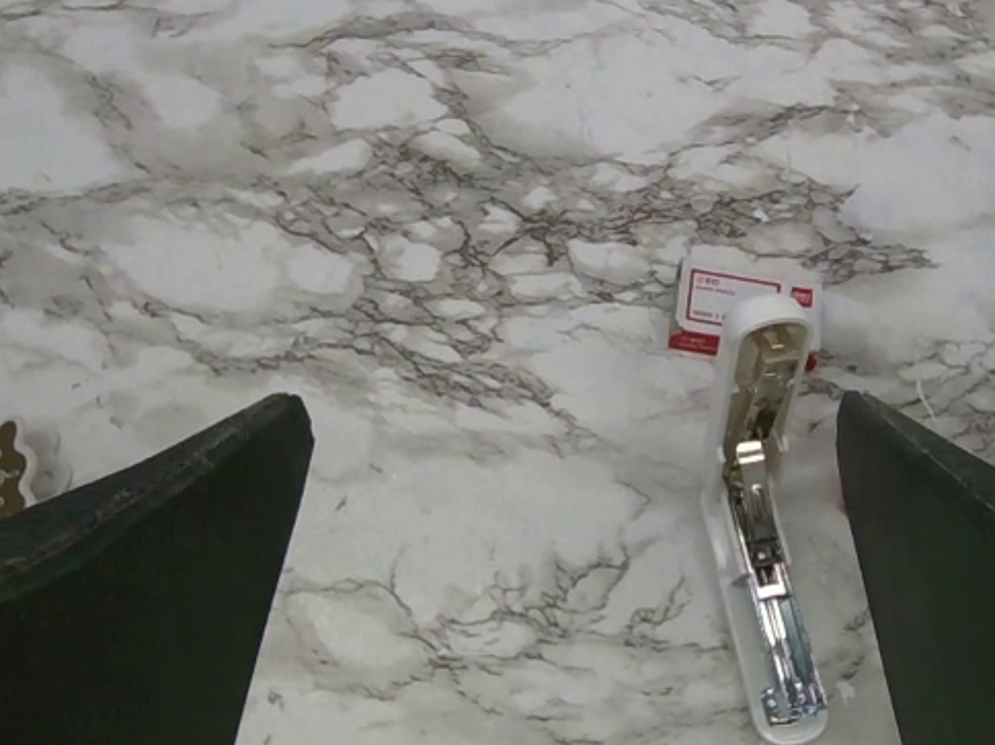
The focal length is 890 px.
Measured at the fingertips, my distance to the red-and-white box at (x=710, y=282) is 271 millimetres.
